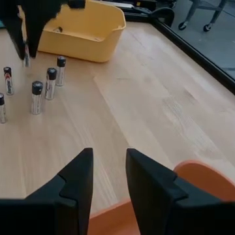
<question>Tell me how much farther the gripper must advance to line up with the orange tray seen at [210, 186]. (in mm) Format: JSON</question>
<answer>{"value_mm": 52}</answer>
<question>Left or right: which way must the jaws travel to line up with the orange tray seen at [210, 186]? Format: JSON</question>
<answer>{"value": "right"}</answer>
